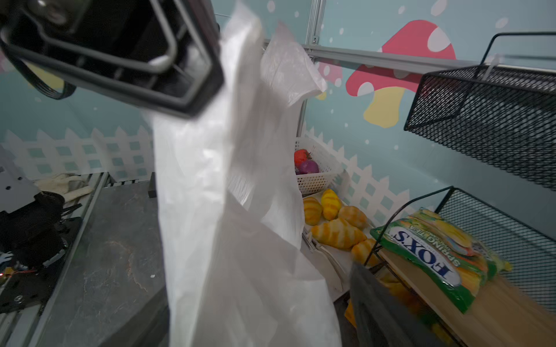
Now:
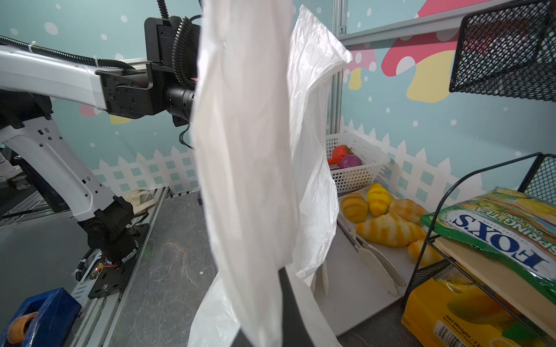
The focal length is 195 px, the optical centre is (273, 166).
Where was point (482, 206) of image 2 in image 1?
[413, 225]
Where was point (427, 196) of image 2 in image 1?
[368, 204]
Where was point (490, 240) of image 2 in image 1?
[418, 253]
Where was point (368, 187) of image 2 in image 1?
[322, 192]
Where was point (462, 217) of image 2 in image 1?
[400, 233]
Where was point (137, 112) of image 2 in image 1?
moved
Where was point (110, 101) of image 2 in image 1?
moved
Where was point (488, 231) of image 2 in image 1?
[417, 246]
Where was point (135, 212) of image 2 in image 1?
[64, 204]
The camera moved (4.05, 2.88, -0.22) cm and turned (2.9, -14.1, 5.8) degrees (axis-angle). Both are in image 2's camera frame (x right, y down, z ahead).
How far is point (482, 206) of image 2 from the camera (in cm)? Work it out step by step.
Same point in image 1: (413, 225)
Lens distortion: small
Without the rotation = (413, 225) rotated by (-2.9, 14.1, -5.8) degrees = (516, 232)
Parallax in x = 516 - 482 = 34 px
Pixels from centre = 516 - 273 = 243 px
Depth = (focal length * move right - pixels from centre * move ahead) / parallax = (195 * 4.05 - 243 * (-0.22)) / 34 = (789.75 - (-53.46)) / 34 = 843.21 / 34 = 24.8 cm
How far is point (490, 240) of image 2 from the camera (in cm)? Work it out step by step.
Same point in image 1: (418, 253)
Lens distortion: small
Without the rotation = (418, 253) rotated by (-2.9, 14.1, -5.8) degrees = (530, 269)
Parallax in x = 530 - 490 = 40 px
Pixels from centre = 530 - 273 = 257 px
Depth = (focal length * move right - pixels from centre * move ahead) / parallax = (195 * 4.05 - 257 * (-0.22)) / 40 = (789.75 - (-56.54)) / 40 = 846.29 / 40 = 21.2 cm
